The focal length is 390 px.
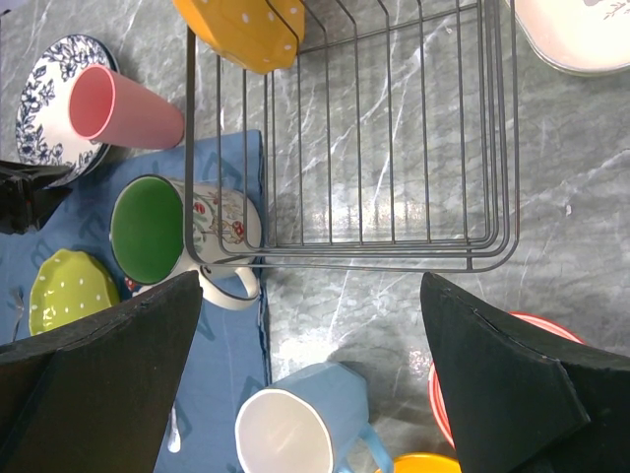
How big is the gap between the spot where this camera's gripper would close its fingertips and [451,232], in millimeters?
222

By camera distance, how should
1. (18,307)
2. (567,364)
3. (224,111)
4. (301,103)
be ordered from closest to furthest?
(567,364), (301,103), (224,111), (18,307)

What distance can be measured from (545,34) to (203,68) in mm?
366

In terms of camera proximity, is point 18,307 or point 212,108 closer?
point 212,108

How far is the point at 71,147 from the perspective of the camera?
546mm

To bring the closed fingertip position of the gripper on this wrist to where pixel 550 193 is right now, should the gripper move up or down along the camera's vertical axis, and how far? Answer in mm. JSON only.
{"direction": "up", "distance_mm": 51}

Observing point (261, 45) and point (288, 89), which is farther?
point (288, 89)

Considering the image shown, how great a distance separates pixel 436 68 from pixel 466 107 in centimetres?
4.7

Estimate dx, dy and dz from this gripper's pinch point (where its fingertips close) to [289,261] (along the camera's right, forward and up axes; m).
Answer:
(-0.029, 0.260, -0.010)

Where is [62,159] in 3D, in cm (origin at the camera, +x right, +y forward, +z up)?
(-37.4, 55.1, 10.8)

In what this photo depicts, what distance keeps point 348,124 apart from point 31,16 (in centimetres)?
63.1

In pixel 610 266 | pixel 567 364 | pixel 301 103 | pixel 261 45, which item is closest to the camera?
pixel 567 364

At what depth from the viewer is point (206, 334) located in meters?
0.448

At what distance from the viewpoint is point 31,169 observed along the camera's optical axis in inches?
19.16

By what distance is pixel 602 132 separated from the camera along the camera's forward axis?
29.0cm

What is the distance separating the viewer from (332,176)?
389mm

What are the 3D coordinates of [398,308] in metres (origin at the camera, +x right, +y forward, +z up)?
(0.070, 0.355, -0.068)

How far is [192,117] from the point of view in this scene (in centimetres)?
33.9

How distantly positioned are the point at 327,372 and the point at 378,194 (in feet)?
0.550

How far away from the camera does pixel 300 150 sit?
405mm

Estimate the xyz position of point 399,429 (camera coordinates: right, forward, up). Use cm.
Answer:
(7.0, 35.2, -17.8)

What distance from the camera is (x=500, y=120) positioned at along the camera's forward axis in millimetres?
322

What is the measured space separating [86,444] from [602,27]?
0.387 meters

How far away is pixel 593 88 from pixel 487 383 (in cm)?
30.4

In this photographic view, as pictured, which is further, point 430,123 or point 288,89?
point 288,89

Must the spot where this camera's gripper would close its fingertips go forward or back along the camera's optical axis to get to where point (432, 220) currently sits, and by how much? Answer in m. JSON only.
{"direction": "forward", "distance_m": 0.195}

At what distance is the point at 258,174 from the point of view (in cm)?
42.5
